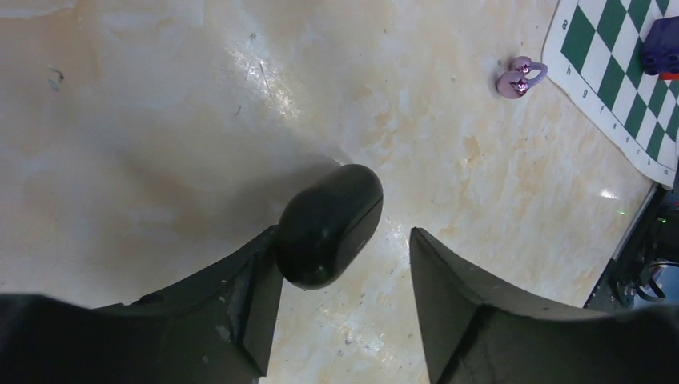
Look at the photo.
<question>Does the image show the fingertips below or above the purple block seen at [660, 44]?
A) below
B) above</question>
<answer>A) below</answer>
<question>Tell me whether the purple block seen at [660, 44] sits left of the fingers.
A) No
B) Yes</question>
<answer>A) No</answer>
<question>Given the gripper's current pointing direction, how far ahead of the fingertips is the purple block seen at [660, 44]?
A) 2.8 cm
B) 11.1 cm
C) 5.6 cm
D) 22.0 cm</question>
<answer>D) 22.0 cm</answer>
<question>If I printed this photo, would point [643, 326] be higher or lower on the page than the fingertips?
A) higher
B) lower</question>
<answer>B) lower</answer>
